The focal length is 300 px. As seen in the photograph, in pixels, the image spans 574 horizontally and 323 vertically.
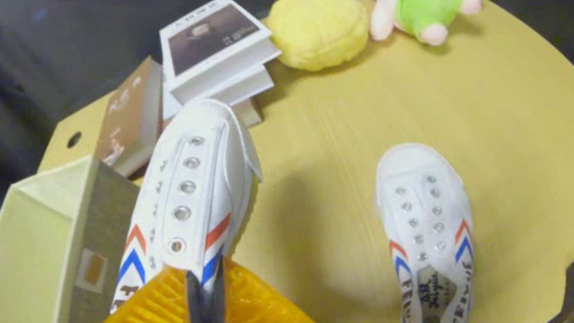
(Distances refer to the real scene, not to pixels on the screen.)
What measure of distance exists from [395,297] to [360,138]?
0.220 meters

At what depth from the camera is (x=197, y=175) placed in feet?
0.476

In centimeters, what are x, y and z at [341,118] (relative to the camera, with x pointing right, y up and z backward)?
(7.6, 6.6, -40.6)

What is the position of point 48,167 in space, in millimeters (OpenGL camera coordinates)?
(-605, -30, -607)

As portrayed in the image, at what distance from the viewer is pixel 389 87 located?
0.406m

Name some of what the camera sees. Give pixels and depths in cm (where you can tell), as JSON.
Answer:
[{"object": "wooden table", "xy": [498, 104]}, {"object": "shoe", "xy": [189, 196], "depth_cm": 13.9}]

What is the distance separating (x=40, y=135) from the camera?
791 mm

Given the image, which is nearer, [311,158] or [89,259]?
[89,259]

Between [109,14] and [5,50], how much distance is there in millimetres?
422

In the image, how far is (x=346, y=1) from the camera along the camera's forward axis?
40.7 centimetres

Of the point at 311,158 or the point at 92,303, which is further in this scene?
the point at 311,158

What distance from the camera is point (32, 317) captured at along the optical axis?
0.808 ft

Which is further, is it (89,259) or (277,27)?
(277,27)

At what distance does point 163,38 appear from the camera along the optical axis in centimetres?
51.4

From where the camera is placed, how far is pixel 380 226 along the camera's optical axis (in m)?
0.315

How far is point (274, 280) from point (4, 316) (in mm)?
354

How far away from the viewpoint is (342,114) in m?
0.409

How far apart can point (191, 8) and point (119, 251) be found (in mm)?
716
